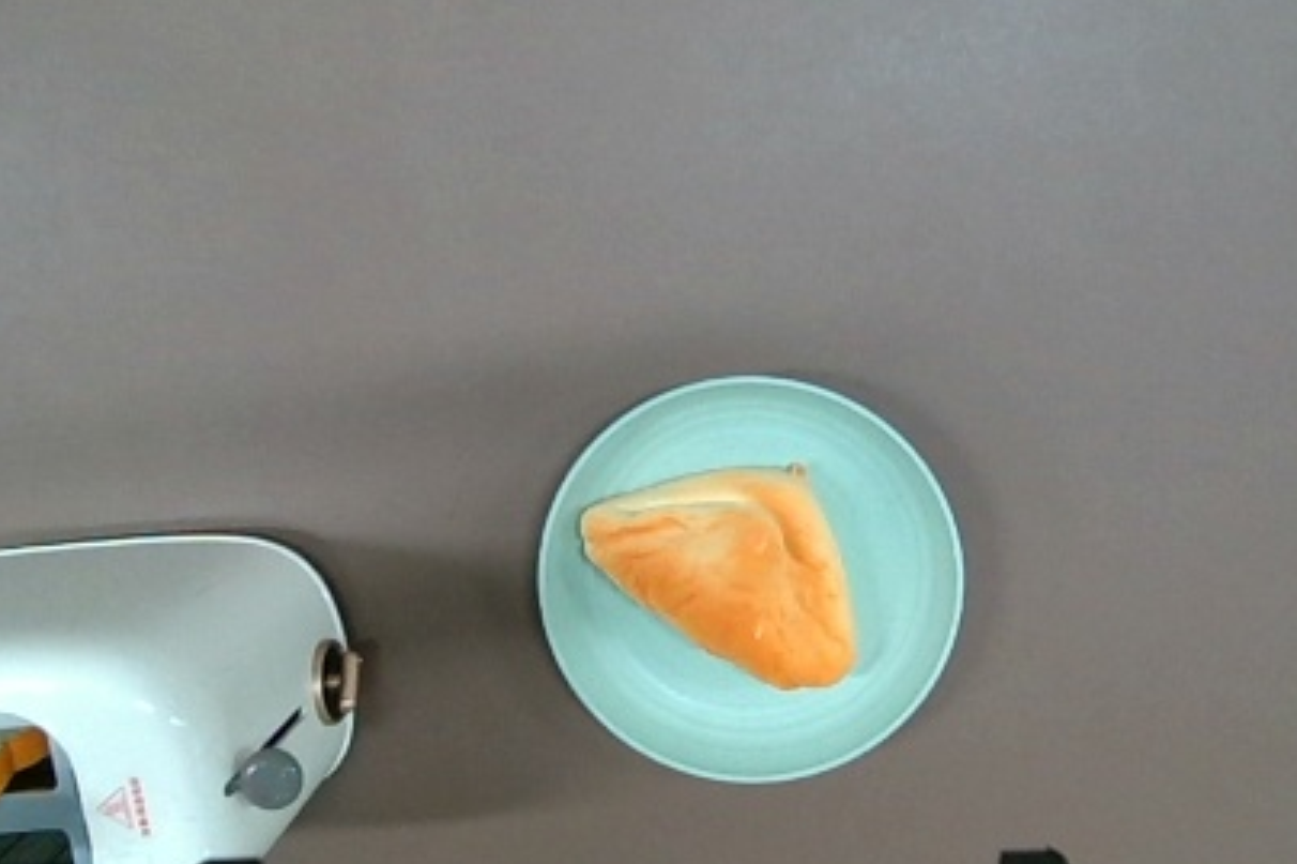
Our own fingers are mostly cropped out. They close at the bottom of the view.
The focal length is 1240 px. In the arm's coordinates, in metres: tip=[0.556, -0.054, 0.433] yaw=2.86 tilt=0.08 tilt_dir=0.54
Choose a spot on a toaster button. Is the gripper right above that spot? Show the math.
Toaster button: at (268, 775)
Going straight down, the gripper lands at: (756, 361)
Error right in the image ≈ -0.186 m
Error up in the image ≈ -0.139 m
Image right, in the arm's axes = (cos(yaw), sin(yaw)) = (cos(2.86), sin(2.86)) = (-0.961, 0.278)
Image up, in the arm's axes = (-sin(yaw), cos(yaw)) = (-0.278, -0.961)
Move = error right × image right + error up × image up = -0.186 × (-0.961, 0.278) + (-0.139) × (-0.278, -0.961) = (0.217, 0.082) m
Goal = tip + move = (0.556, -0.054) + (0.217, 0.082) = (0.773, 0.028) m
Length of the move = √(0.217² + 0.082²) = 0.232 m
Lined up (within 0.02 m)? 0.232 ≥ 0.02, so no
